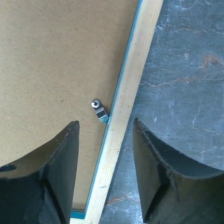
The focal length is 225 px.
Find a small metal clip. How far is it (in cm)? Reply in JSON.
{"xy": [98, 111], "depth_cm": 18.1}
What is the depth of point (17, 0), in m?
0.150
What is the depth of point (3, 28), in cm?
15.6
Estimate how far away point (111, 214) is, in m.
0.236
